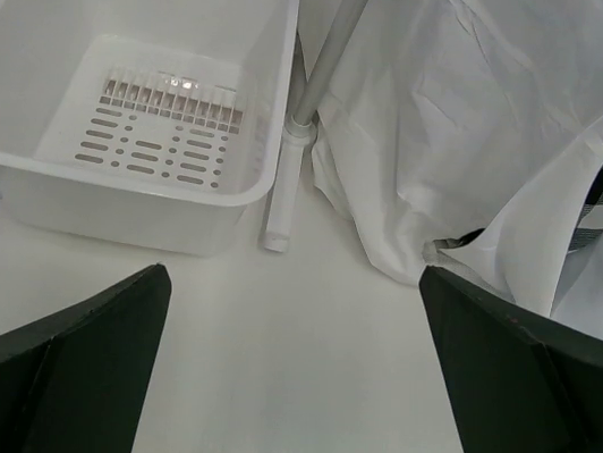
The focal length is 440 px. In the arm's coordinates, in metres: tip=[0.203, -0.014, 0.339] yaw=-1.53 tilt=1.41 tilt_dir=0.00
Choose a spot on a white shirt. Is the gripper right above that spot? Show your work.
White shirt: pixel (470, 103)
Going straight down, the gripper lands at: (216, 410)
Gap right in the picture ≈ 0.191 m
Gap up in the picture ≈ 0.244 m
Picture right, in the arm's axes = (cos(yaw), sin(yaw)) = (cos(-1.53), sin(-1.53)) = (0.041, -0.999)
Picture up, in the arm's axes = (-sin(yaw), cos(yaw)) = (0.999, 0.041)
Move = gap right · picture right + gap up · picture up = 0.191 · (0.041, -0.999) + 0.244 · (0.999, 0.041) = (0.252, -0.181) m
New position = tip + move = (0.203, -0.014) + (0.252, -0.181) = (0.455, -0.195) m
Length of the move = √(0.252² + (-0.181)²) = 0.310 m
Lined up (within 0.02 m)? 0.310 ≥ 0.02, so no
